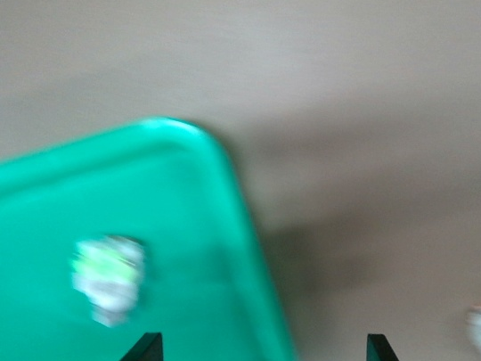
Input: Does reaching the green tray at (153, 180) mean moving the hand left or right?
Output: left
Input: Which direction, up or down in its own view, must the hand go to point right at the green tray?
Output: up
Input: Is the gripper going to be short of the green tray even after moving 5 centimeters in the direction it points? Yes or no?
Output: yes
